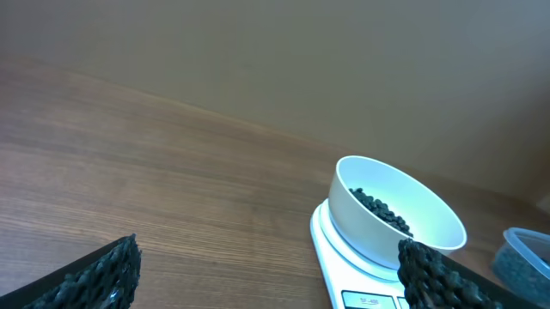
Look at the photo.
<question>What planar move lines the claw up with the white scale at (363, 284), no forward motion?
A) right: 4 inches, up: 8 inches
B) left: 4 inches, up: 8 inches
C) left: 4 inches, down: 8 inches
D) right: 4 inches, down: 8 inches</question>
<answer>D</answer>
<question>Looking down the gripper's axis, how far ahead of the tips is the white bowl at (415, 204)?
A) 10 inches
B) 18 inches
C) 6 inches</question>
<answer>A</answer>
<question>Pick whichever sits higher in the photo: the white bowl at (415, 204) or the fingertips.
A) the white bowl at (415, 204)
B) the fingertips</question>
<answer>A</answer>
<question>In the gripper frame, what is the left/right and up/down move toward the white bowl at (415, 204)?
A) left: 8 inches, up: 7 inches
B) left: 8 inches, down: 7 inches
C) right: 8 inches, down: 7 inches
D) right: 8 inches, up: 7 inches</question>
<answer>C</answer>
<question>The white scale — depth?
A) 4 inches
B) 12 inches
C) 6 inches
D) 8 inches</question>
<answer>B</answer>
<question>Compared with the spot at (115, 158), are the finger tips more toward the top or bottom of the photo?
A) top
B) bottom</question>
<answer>B</answer>
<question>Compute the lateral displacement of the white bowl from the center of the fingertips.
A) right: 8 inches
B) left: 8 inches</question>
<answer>A</answer>
